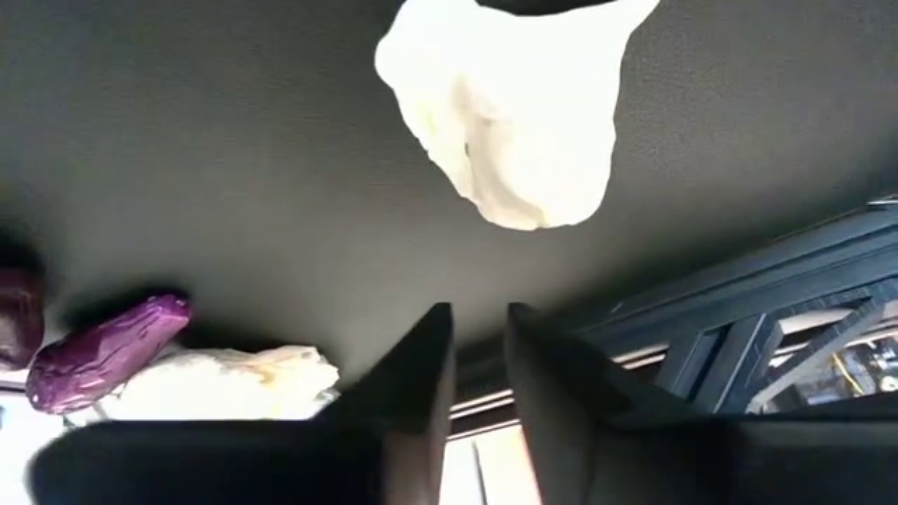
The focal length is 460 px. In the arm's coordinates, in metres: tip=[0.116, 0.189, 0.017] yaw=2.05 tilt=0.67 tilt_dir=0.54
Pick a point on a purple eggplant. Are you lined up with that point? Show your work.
Purple eggplant: pixel (105, 352)
Spot straight below the gripper: (485, 248)
Offset right in the picture ≈ -0.106 m
Offset up in the picture ≈ -0.017 m
Picture right, in the arm's axes = (cos(yaw), sin(yaw)) = (cos(2.05), sin(2.05)) = (-0.461, 0.887)
Picture up, in the arm's axes = (-sin(yaw), cos(yaw)) = (-0.887, -0.461)
Move = offset right · picture right + offset up · picture up = -0.106 · (-0.461, 0.887) + (-0.017) · (-0.887, -0.461) = (0.064, -0.086) m
New position = tip + move = (0.116, 0.189) + (0.064, -0.086) = (0.180, 0.103) m
Length of the move = √(0.064² + (-0.086)²) = 0.107 m
Lined up (within 0.02 m)? 0.107 ≥ 0.02, so no
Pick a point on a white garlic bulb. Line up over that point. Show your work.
White garlic bulb: pixel (512, 112)
Spot straight below the gripper: (485, 248)
Offset right in the picture ≈ -0.002 m
Offset up in the picture ≈ 0.060 m
Picture right, in the arm's axes = (cos(yaw), sin(yaw)) = (cos(2.05), sin(2.05)) = (-0.461, 0.887)
Picture up, in the arm's axes = (-sin(yaw), cos(yaw)) = (-0.887, -0.461)
Move = offset right · picture right + offset up · picture up = -0.002 · (-0.461, 0.887) + 0.060 · (-0.887, -0.461) = (-0.052, -0.029) m
New position = tip + move = (0.116, 0.189) + (-0.052, -0.029) = (0.064, 0.160) m
Length of the move = √((-0.052)² + (-0.029)²) = 0.060 m
Lined up before moving (within 0.02 m)? 0.060 ≥ 0.02, so no
